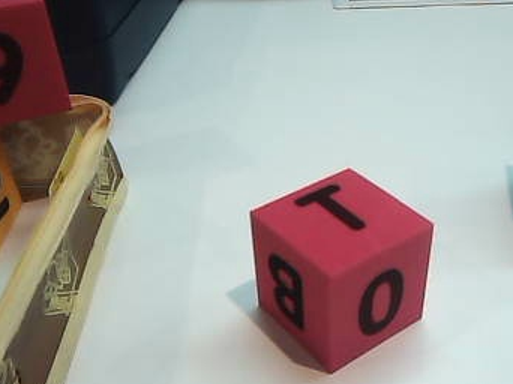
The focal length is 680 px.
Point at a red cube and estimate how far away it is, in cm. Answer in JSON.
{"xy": [341, 246], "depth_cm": 24.7}
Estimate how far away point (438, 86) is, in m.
0.461
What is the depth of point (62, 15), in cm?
39.2
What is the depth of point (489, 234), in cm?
33.4
